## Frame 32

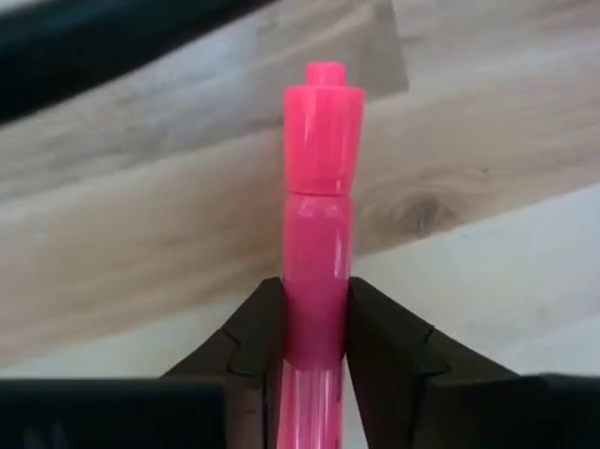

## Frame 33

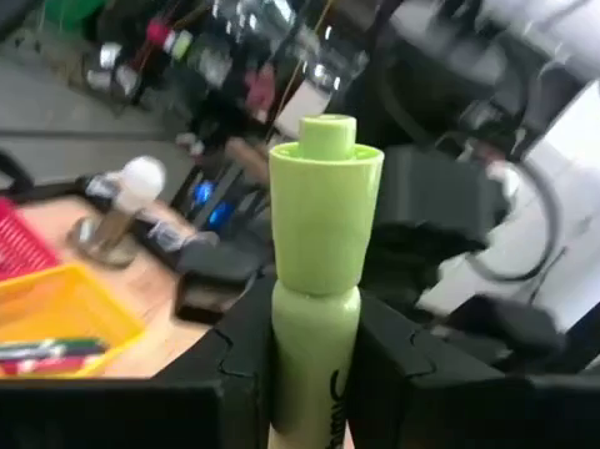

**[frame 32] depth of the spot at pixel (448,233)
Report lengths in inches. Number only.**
5.0

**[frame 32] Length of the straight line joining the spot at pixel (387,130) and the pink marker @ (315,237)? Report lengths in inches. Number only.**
1.8

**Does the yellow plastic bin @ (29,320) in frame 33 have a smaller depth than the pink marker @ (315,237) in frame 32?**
no

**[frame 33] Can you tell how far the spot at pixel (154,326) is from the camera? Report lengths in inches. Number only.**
19.9

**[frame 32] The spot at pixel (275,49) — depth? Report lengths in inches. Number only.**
4.4

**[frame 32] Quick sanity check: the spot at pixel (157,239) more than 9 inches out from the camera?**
no

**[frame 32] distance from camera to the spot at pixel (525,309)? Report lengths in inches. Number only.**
5.3

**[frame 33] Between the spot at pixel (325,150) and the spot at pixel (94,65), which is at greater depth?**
spot at pixel (94,65)

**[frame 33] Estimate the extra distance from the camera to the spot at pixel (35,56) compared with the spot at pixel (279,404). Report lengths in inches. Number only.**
146.3

